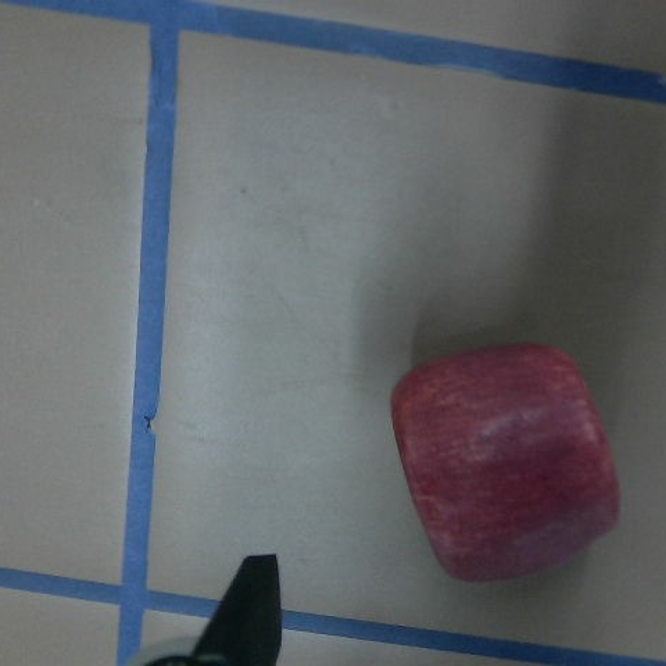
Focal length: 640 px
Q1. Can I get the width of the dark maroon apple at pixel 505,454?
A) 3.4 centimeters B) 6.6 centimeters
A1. B

